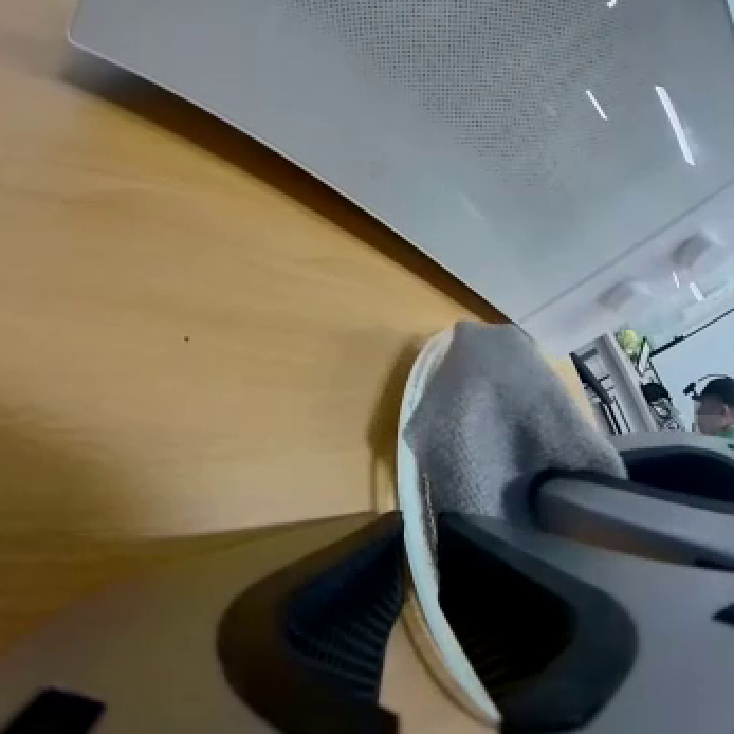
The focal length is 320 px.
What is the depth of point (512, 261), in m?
0.219
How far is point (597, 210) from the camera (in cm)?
18.6
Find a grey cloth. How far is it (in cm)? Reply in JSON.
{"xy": [498, 417], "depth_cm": 13.3}
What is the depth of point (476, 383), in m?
0.138
